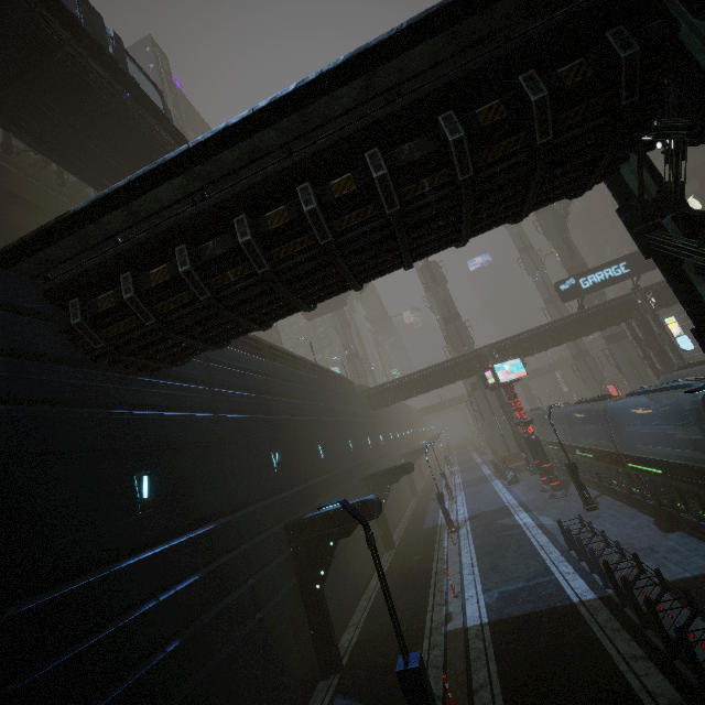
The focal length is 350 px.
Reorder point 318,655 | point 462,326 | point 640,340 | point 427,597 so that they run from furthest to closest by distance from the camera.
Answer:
1. point 462,326
2. point 640,340
3. point 427,597
4. point 318,655

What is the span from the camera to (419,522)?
2809 centimetres

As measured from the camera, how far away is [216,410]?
11805mm

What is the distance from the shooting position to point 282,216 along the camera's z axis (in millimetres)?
6484

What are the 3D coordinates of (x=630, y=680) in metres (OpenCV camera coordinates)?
(6.20, 7.30, 7.86)

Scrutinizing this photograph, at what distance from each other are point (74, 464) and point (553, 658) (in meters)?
12.5

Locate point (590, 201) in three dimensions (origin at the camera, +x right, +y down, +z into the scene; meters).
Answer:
(53.36, -33.89, 78.88)

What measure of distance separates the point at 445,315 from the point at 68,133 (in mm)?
39060

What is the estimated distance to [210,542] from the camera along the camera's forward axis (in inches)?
368

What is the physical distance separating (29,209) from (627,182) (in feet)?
94.8

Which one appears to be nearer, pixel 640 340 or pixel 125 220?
pixel 125 220

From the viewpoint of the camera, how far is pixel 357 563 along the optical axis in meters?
18.6

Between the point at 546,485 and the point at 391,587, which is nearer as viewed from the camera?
the point at 391,587

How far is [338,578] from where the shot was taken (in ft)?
52.3

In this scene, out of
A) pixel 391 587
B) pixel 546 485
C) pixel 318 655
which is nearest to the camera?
pixel 318 655

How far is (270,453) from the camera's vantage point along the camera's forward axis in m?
14.4

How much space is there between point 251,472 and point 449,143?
11.6 meters

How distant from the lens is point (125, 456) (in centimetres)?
814

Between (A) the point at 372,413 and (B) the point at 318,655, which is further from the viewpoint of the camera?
(A) the point at 372,413

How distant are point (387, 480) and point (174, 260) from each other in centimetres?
2079

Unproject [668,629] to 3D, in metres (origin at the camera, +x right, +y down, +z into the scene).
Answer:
(7.55, 6.63, 8.44)

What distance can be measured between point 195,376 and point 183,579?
5.59 metres

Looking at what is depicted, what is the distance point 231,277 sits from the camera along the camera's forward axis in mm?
6902
